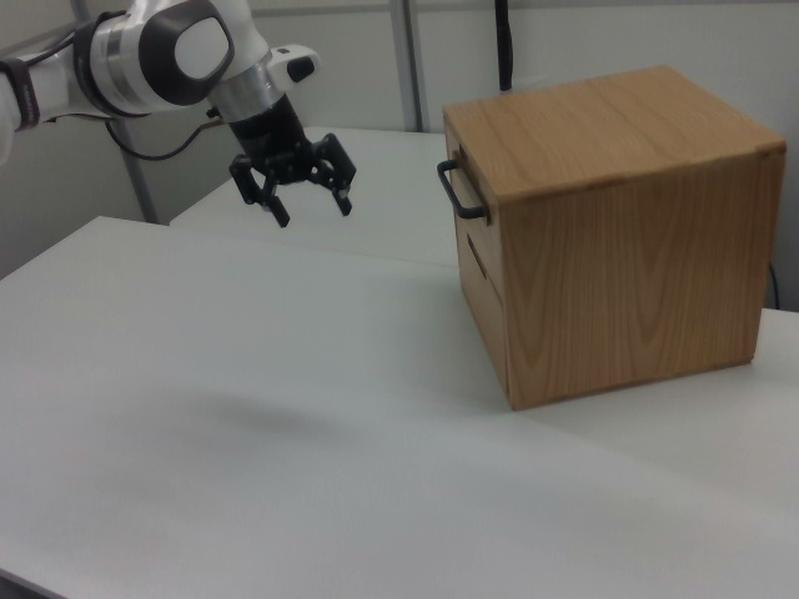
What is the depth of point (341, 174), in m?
0.892
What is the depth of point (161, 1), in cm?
71.7
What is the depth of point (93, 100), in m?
0.762
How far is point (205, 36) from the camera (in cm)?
72.9
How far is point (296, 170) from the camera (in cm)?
89.4
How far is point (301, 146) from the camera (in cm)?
88.1
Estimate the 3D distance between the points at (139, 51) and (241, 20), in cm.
13.0
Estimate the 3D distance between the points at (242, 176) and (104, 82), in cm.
22.3
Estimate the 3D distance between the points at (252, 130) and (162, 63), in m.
0.156
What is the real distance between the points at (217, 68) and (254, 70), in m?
0.067
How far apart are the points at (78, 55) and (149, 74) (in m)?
0.097
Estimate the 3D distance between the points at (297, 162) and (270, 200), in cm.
7.6
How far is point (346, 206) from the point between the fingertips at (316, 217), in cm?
5.3
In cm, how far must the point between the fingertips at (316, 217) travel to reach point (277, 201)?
5.4
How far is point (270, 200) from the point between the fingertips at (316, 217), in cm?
6.2
